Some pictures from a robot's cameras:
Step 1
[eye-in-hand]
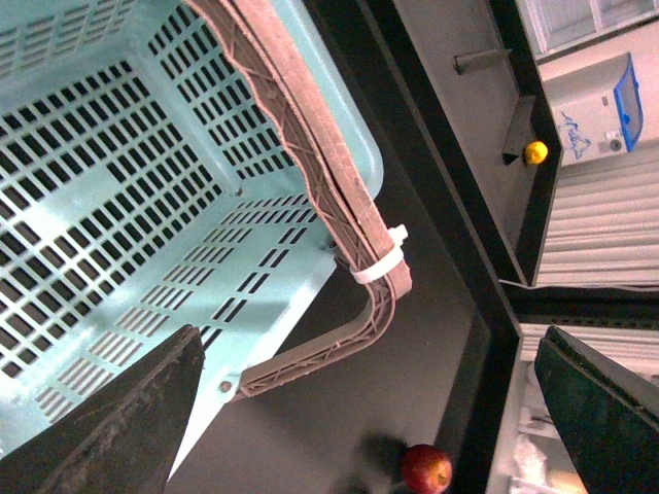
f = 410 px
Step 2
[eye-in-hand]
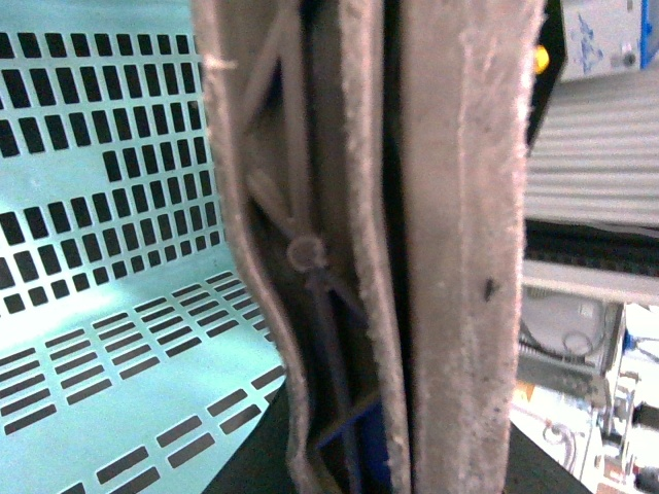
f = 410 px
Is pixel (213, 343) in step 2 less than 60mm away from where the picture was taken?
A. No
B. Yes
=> A. No
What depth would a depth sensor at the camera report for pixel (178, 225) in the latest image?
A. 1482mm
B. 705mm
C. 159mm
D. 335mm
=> C. 159mm
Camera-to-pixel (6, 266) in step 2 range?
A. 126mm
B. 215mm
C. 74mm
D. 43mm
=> A. 126mm
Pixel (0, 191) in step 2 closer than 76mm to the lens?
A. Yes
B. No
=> B. No
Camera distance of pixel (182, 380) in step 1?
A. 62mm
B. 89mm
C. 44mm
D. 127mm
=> B. 89mm
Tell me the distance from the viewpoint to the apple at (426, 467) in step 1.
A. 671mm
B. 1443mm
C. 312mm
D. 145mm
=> A. 671mm
